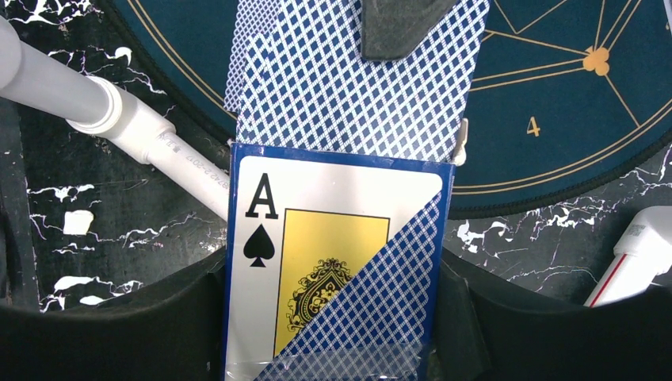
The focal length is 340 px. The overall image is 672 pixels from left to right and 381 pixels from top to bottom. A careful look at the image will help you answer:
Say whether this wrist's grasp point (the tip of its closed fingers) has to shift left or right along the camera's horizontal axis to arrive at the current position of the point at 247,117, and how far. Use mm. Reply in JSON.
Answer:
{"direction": "left", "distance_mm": 24}

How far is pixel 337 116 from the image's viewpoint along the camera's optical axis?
0.328ft

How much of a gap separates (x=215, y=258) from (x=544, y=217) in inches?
10.37

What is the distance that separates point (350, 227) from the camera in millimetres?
101

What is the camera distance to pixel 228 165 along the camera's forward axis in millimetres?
257

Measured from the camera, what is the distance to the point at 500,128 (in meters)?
0.266

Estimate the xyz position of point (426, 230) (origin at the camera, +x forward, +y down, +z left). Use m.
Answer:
(0.102, 0.011, -0.027)

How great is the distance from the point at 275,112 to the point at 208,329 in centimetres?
6.1

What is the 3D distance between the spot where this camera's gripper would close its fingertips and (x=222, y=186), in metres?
0.110

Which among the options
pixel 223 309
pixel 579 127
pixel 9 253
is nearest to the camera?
pixel 223 309

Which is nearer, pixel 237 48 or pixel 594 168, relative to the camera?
pixel 237 48

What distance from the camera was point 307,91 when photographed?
0.101m

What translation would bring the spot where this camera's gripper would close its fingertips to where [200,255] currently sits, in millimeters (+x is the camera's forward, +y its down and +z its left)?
(101, 26, 97)

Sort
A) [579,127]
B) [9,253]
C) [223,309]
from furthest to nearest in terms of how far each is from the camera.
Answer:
[579,127]
[9,253]
[223,309]

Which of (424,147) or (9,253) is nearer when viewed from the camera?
(424,147)

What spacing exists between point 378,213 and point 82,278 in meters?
0.246

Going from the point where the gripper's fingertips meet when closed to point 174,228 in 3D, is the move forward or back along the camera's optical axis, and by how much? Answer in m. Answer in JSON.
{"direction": "forward", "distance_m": 0.099}

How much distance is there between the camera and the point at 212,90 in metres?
0.246

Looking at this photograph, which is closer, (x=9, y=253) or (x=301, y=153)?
(x=301, y=153)

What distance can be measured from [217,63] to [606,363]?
0.862 feet

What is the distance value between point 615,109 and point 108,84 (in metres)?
0.366

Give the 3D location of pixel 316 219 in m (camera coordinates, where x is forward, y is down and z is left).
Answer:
(0.101, 0.007, 0.006)

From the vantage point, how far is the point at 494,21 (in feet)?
0.872

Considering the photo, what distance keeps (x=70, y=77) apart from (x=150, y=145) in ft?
0.195

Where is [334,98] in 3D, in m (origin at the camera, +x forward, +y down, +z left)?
(0.100, -0.028, 0.001)

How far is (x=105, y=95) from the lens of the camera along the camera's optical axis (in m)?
0.194

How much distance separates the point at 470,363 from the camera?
0.256ft
